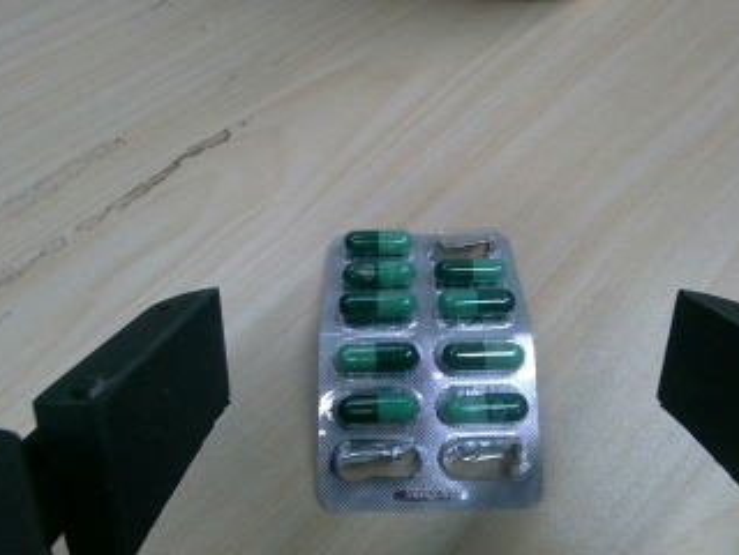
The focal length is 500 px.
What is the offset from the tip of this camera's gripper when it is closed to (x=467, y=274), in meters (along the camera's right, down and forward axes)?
(0.013, -0.009, 0.036)

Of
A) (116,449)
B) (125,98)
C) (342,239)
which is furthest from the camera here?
(125,98)

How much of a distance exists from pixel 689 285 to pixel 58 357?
194mm

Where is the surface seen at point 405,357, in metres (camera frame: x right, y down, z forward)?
(0.010, 0.022, 0.135)

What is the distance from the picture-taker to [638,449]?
0.436ft

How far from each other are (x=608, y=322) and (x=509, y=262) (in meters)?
0.035

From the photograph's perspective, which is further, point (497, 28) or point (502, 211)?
point (497, 28)

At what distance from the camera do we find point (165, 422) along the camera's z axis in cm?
7.6

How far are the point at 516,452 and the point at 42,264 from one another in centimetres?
15.4

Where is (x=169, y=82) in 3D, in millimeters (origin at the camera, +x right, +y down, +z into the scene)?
(-77, -76, 199)

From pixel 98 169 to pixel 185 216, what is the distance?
0.127 feet

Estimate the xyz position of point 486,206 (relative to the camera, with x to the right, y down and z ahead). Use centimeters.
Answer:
(4.0, -2.4, 17.0)

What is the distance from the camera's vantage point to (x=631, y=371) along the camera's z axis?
0.143 m

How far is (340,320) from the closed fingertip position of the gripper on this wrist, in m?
0.041

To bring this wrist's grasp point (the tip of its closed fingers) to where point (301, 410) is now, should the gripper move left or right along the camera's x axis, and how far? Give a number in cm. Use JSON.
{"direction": "left", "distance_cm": 3.5}

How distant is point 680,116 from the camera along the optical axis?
18.6cm

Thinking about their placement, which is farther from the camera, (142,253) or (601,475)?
(142,253)

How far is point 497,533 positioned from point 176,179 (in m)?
0.150

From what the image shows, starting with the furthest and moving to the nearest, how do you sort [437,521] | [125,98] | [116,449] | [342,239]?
[125,98]
[342,239]
[437,521]
[116,449]

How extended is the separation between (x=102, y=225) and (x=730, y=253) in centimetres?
20.8

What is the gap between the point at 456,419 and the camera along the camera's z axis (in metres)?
0.131

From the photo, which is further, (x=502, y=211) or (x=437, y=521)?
(x=502, y=211)

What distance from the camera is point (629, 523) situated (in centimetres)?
12.5

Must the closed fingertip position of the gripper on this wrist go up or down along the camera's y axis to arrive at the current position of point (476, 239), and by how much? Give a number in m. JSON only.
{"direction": "up", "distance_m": 0.020}

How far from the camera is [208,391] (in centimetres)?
9.1

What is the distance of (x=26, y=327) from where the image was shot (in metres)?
0.155

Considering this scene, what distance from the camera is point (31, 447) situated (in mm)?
63
